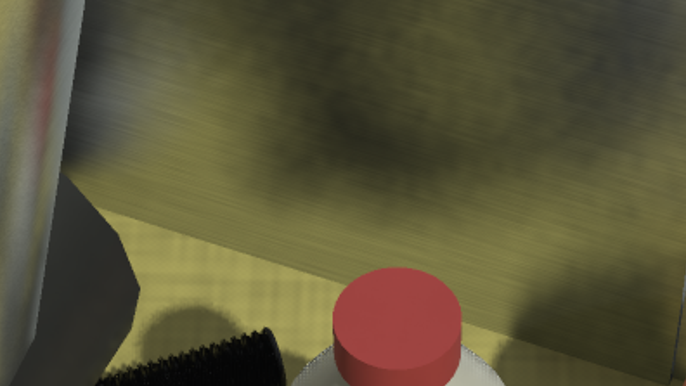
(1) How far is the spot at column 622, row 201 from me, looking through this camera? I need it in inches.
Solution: around 25.2 inches
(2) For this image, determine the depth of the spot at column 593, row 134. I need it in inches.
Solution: around 24.6 inches
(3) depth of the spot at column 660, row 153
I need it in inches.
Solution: around 24.4 inches
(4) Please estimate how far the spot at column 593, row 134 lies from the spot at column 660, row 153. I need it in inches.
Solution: around 0.7 inches
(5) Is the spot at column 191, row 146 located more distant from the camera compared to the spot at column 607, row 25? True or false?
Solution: true
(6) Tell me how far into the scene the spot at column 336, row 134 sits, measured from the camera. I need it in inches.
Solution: around 26.3 inches
